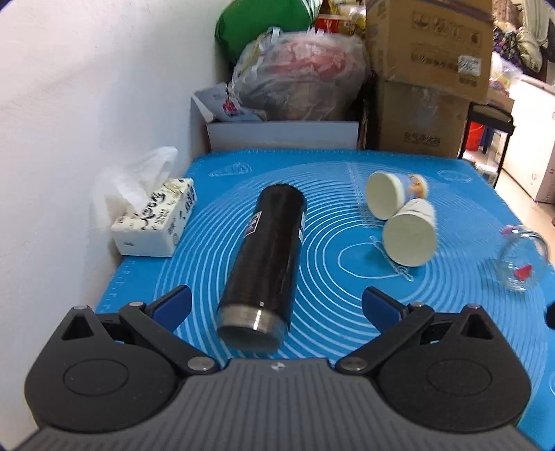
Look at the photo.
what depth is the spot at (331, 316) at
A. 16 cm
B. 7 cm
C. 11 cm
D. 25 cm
D
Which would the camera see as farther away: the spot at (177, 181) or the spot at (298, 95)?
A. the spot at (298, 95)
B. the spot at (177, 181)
A
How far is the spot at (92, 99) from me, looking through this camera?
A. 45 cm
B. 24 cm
B
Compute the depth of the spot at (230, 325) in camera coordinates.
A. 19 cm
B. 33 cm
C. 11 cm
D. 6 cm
A
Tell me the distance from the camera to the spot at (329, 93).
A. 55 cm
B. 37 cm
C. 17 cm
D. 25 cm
A
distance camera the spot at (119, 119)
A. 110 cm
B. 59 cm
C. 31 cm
C
